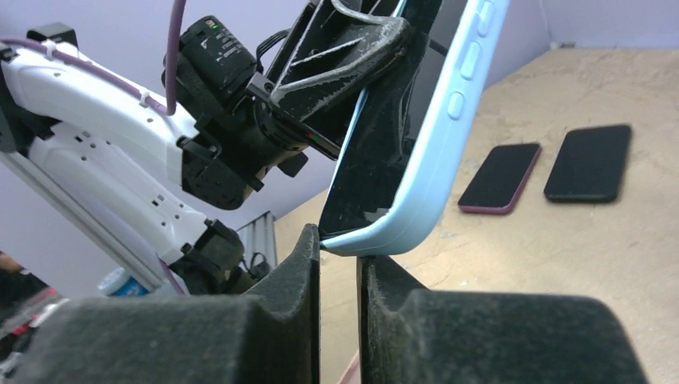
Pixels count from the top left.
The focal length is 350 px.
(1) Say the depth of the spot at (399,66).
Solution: 13.3 cm.
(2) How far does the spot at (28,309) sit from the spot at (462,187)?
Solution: 157.6 cm.
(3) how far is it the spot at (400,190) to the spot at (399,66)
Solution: 6.4 cm.
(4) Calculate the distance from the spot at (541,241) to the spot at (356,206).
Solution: 32.1 cm.
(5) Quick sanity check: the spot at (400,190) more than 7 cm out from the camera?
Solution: Yes.
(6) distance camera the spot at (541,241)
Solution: 36.8 cm.
